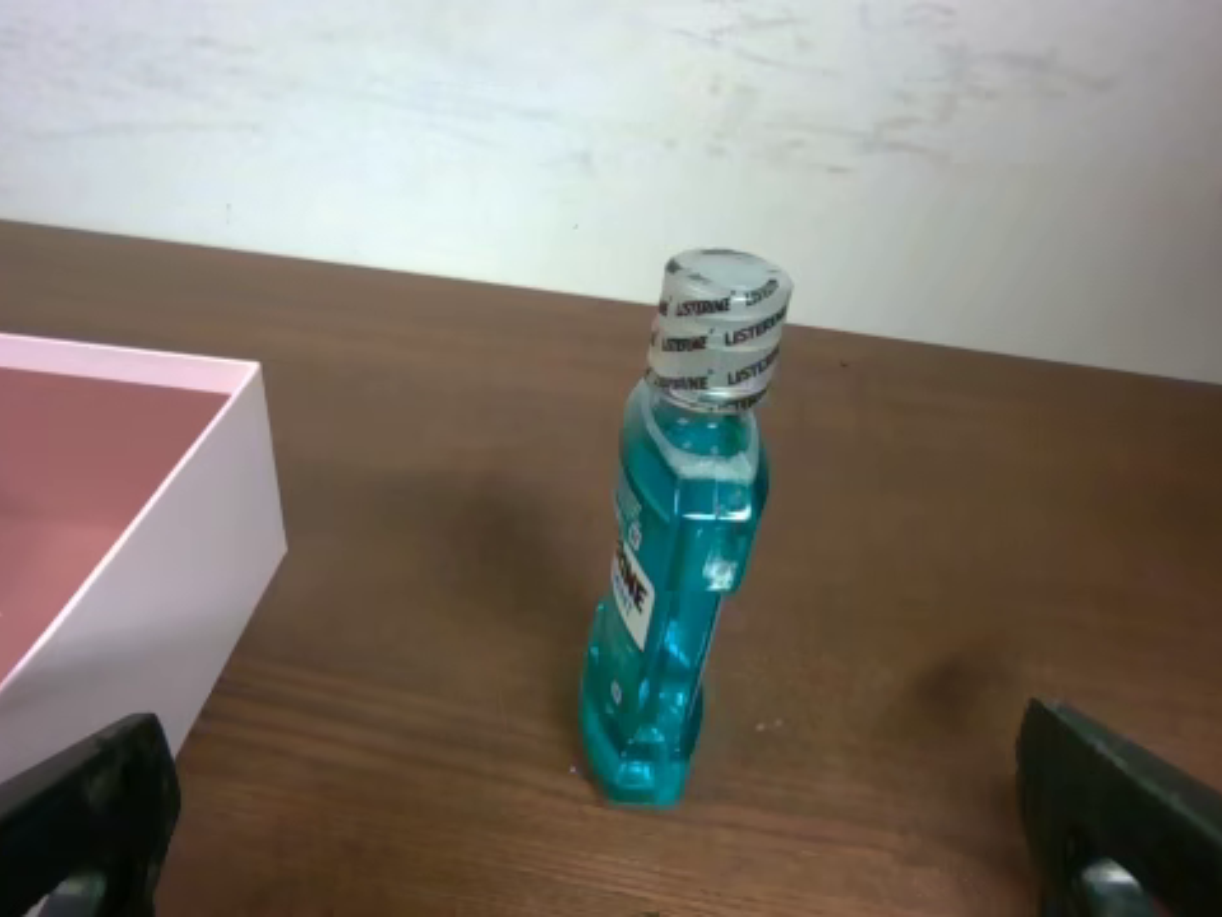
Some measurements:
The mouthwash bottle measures 1.4 in across.
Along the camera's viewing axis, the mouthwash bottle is 8.3 in out.
